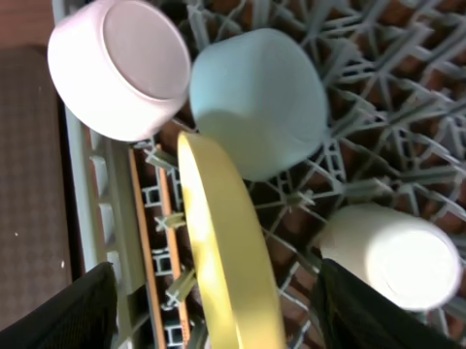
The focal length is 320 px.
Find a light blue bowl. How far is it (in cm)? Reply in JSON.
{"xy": [257, 97], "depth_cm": 21.1}
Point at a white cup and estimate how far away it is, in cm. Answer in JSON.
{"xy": [388, 257], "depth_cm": 19.8}
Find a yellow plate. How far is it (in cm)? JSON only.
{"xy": [218, 194], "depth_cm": 13.8}
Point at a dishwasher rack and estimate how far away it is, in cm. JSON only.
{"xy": [408, 126], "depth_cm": 29.1}
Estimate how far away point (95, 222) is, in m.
0.237
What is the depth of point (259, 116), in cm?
21.4
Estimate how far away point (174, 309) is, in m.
0.305
